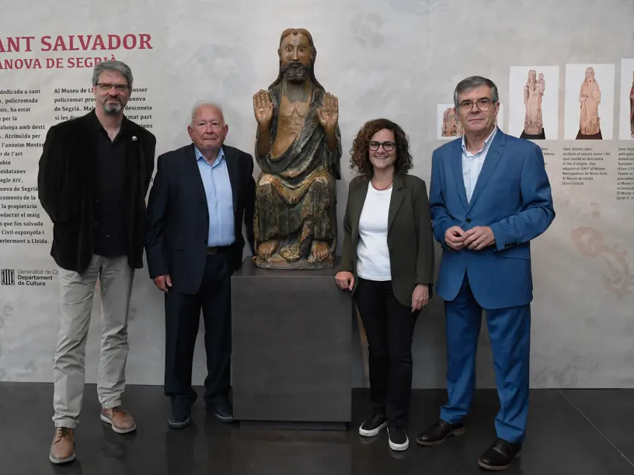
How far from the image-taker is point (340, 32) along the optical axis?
3940 millimetres

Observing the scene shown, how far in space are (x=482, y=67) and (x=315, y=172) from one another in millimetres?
1447

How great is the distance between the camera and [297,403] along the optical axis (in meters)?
3.27

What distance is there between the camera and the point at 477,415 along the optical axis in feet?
11.6

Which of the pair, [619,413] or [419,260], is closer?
[419,260]

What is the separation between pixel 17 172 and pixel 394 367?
302cm

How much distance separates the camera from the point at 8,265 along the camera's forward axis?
165 inches

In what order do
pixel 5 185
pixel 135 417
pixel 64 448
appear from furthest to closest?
pixel 5 185 > pixel 135 417 > pixel 64 448

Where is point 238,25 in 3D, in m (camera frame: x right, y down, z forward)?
(-0.55, -1.47, 3.97)

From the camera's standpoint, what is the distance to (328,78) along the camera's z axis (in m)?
3.97

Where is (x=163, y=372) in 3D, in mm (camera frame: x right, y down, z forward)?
(-1119, 988, 4175)

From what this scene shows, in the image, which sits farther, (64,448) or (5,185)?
(5,185)

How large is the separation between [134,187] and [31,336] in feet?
6.01

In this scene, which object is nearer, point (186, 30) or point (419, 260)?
point (419, 260)

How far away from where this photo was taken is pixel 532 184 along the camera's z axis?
286 centimetres

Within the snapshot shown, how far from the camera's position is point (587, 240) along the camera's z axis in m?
4.02

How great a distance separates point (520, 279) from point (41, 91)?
3.44 meters

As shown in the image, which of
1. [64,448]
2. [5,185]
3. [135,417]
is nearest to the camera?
[64,448]

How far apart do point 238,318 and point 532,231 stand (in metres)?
1.62

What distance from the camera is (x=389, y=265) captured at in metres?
3.03

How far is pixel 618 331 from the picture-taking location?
160 inches

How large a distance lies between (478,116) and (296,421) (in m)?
1.95

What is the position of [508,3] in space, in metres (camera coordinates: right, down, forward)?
(1.28, -1.57, 3.89)
